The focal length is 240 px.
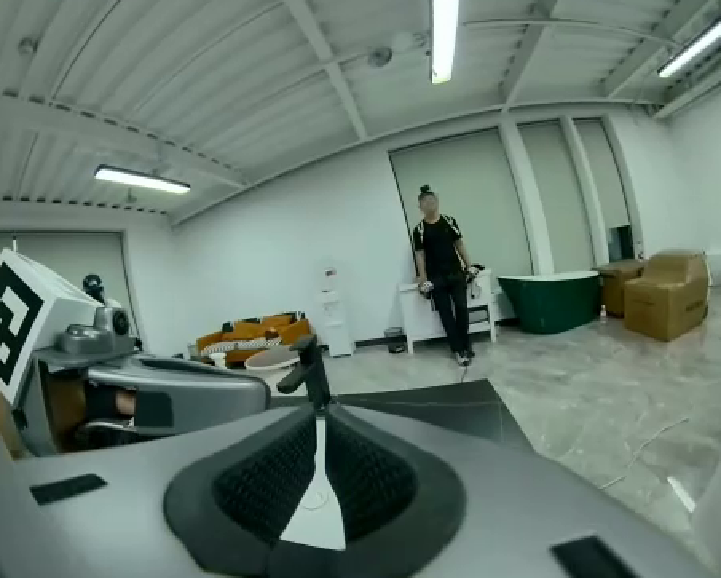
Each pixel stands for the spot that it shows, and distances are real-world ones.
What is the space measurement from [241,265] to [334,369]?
2.20 metres

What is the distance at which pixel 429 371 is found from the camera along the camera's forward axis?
229.0cm

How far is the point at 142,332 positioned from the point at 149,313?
0.34m

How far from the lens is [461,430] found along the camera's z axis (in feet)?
1.30

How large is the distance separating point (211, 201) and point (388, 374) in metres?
3.74

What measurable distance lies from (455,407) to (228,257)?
3953mm

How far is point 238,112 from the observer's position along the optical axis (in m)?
1.93

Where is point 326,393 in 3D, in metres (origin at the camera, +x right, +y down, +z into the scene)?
(-0.079, 0.257, 0.562)

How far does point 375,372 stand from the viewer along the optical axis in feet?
8.19

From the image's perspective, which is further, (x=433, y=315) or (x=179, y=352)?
(x=179, y=352)

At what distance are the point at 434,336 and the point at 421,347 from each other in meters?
0.29

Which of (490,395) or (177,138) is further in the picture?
(177,138)

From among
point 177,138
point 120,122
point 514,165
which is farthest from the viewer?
point 514,165

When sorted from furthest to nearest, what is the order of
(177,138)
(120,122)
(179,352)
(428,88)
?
(179,352), (428,88), (177,138), (120,122)

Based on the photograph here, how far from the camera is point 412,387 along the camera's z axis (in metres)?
2.05

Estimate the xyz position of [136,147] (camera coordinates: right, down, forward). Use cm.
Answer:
(-211.5, -140.5, 153.2)

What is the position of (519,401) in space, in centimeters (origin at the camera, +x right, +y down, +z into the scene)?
(112.3, 76.7, 148.4)

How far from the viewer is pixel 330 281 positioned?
3.15 meters

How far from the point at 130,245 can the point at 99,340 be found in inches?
179.62

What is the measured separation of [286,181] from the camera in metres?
3.31

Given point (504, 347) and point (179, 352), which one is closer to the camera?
point (504, 347)

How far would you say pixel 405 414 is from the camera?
48.6 centimetres

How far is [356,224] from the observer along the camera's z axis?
3227 millimetres
